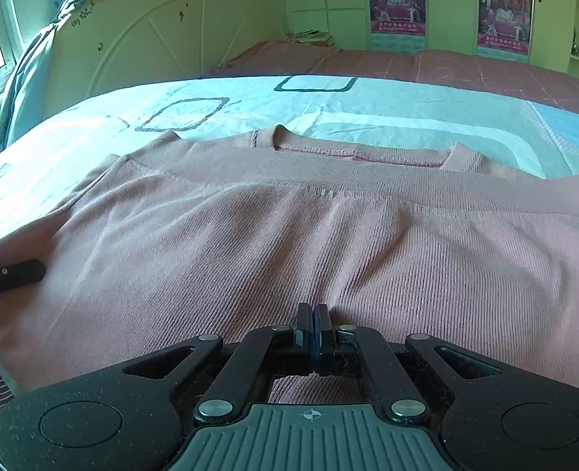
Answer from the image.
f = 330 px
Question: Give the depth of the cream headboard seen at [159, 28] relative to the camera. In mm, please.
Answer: 1026 millimetres

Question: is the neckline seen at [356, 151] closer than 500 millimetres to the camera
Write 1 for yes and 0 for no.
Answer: 1

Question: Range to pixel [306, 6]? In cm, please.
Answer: 195.2 centimetres

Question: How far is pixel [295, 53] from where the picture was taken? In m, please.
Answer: 1.553 metres

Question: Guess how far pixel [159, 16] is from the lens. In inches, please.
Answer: 39.4 inches

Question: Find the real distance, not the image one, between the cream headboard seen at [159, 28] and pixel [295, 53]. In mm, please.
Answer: 776 millimetres

